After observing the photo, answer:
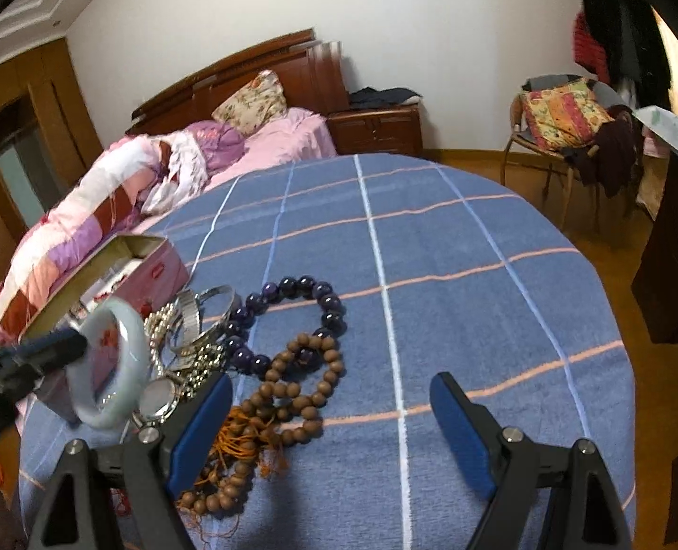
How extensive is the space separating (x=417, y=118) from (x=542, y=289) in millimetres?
1516

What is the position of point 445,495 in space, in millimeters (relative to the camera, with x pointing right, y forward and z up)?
(46, 89, -90)

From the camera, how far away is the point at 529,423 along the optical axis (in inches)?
3.87

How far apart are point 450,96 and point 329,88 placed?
0.799 metres

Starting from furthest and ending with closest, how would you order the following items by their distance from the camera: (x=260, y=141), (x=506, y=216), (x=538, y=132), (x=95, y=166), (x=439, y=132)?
(x=439, y=132), (x=260, y=141), (x=538, y=132), (x=95, y=166), (x=506, y=216)

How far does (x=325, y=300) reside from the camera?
185 mm

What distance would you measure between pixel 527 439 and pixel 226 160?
130.9 centimetres

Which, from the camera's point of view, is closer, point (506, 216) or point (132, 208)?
point (506, 216)

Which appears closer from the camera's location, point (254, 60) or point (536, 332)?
point (536, 332)

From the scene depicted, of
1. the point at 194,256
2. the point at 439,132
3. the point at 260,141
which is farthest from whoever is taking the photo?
the point at 439,132

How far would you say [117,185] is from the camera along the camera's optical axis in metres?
0.770

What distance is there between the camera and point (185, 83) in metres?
1.625

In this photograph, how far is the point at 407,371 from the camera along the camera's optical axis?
0.473ft

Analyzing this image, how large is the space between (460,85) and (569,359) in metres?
2.015

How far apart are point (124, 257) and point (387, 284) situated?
1.120ft

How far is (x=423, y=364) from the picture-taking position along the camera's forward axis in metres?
0.145

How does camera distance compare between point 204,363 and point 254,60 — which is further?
point 254,60

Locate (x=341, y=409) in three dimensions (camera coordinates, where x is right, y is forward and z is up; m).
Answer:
(0.002, 0.136, -0.068)

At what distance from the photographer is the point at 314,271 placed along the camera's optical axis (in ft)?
0.737

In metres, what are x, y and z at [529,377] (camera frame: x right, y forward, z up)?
(0.096, 0.115, -0.048)

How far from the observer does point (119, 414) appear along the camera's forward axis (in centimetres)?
8.9

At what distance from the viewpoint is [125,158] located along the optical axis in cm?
79.5
